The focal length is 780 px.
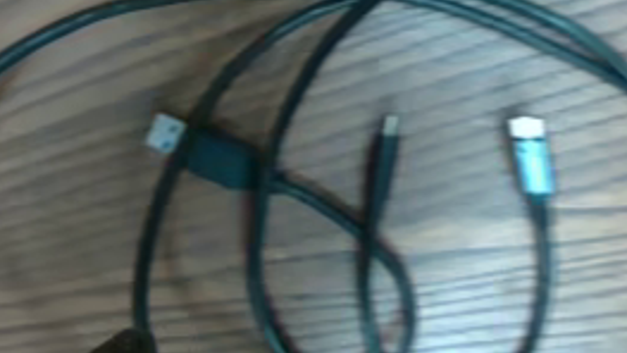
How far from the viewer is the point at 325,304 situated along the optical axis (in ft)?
0.941

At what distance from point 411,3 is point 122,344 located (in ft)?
0.623

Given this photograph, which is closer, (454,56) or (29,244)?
(454,56)

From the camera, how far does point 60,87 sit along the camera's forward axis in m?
0.272

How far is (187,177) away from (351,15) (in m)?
0.080

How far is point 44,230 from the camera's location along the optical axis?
0.285 m

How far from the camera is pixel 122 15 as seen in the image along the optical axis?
0.265 metres

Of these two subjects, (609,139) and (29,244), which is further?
(29,244)

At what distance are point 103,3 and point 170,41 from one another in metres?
0.024

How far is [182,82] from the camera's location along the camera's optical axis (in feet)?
0.883

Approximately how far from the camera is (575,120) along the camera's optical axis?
0.265 metres

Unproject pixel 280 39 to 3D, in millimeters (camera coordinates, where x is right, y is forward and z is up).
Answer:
(-11, 264, 47)

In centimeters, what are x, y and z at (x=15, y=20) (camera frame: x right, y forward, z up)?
(-9.7, 26.7, 5.2)

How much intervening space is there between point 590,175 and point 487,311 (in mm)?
62

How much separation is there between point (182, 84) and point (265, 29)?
34mm

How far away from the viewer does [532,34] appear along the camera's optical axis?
25.6cm

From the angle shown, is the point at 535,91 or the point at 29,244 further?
the point at 29,244

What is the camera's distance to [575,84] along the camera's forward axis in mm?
262

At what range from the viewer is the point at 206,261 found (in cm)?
28.5

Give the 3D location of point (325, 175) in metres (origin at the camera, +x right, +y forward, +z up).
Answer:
(0.005, 0.275, 0.001)
